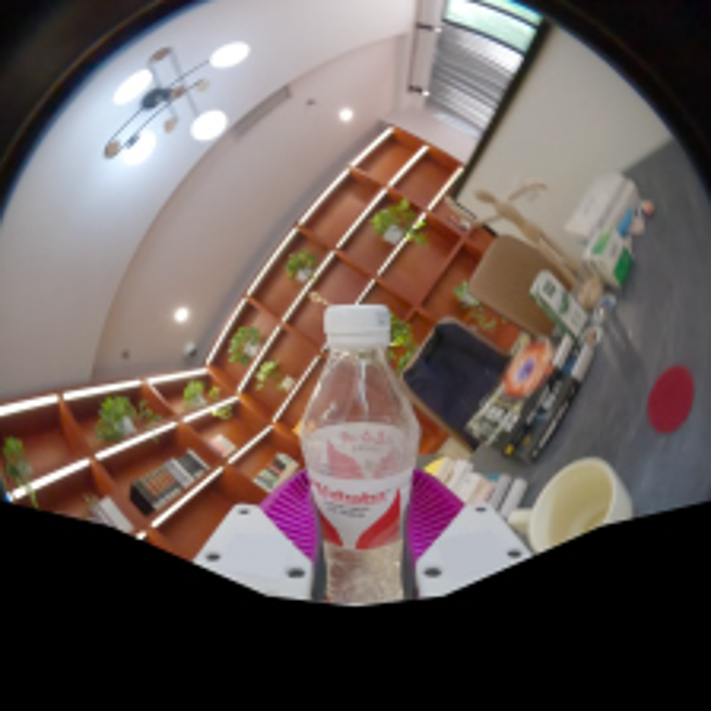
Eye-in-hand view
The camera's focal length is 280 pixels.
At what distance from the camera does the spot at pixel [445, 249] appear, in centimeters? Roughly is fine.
The spot at pixel [445, 249] is at a depth of 235 cm.
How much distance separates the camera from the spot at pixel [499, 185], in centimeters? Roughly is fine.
From where the picture was taken, the spot at pixel [499, 185] is about 90 cm away.
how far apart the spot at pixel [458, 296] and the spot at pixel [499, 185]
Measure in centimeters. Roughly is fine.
The spot at pixel [458, 296] and the spot at pixel [499, 185] are 135 cm apart.
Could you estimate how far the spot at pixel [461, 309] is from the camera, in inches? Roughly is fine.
Measured from the camera, the spot at pixel [461, 309] is 93 in away.
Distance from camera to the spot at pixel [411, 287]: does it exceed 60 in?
Yes
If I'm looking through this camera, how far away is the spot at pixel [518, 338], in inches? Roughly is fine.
The distance from the camera to the spot at pixel [518, 338] is 82 in.
